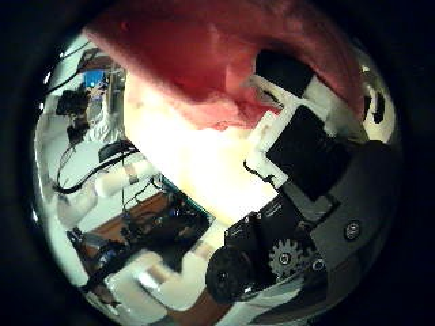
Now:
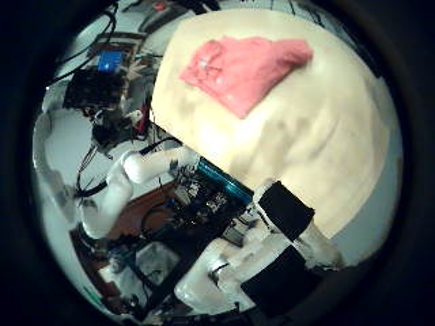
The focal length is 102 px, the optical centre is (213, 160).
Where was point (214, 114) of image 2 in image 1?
[155, 128]
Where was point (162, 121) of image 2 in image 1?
[131, 136]
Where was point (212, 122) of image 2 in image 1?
[156, 136]
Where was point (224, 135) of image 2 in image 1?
[165, 148]
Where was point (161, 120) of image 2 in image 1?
[130, 135]
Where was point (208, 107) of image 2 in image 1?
[151, 122]
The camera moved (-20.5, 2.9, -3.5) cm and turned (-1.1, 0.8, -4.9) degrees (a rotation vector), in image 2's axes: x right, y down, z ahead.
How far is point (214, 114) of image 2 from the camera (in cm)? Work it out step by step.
In image 1: (155, 128)
Lens distortion: too large to triangulate
Estimated depth ≈ 36.2 cm
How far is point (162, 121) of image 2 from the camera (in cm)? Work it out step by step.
In image 1: (131, 136)
Lens distortion: too large to triangulate
Estimated depth ≈ 55.0 cm
